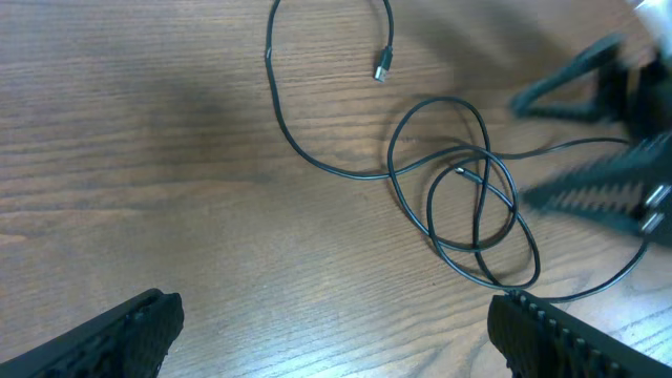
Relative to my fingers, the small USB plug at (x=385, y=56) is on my right.
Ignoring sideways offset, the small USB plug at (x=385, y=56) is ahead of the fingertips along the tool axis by 31 cm.
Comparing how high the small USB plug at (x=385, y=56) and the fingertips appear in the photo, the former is higher.
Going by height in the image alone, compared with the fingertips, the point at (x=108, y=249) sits higher.
